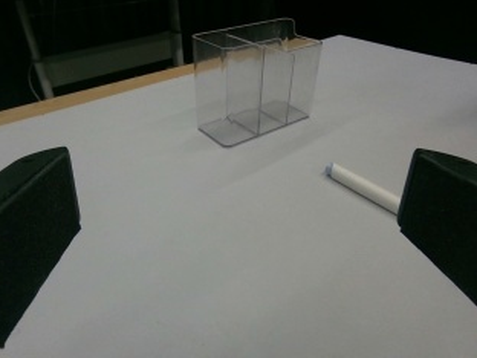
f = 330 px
The true width of the organizer is 13 centimetres.
The camera is separated from the organizer by 33 centimetres.
